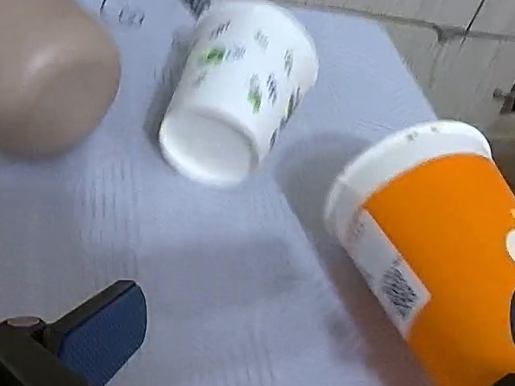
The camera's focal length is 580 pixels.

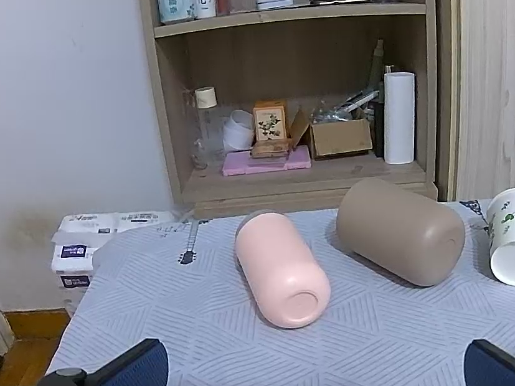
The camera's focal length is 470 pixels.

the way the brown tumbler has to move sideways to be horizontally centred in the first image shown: right.
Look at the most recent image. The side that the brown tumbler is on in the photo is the right.
